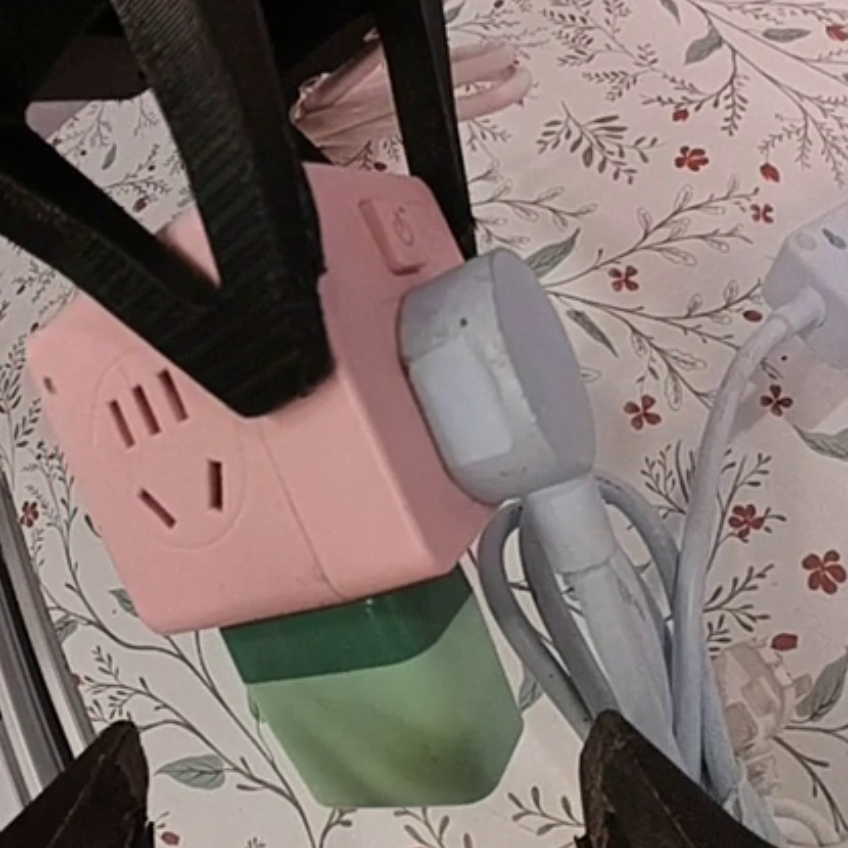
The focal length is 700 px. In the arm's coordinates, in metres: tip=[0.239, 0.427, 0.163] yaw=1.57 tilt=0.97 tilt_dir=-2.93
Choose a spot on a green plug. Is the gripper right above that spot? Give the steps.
Green plug: pixel (387, 697)
Spot straight below the gripper: (386, 755)
Offset right in the image ≈ 0.002 m
Offset up in the image ≈ 0.009 m
Image right, in the arm's axes = (cos(yaw), sin(yaw)) = (cos(1.57), sin(1.57)) = (0.001, 1.000)
Image up, in the arm's axes = (-sin(yaw), cos(yaw)) = (-1.000, 0.001)
Move = offset right × image right + offset up × image up = 0.002 × (0.001, 1.000) + 0.009 × (-1.000, 0.001) = (-0.009, 0.002) m
New position = tip + move = (0.239, 0.427) + (-0.009, 0.002) = (0.230, 0.429) m
Distance to move = √((-0.009)² + 0.002²) = 0.009 m
Lined up (within 0.02 m)? 0.009 < 0.02, so yes
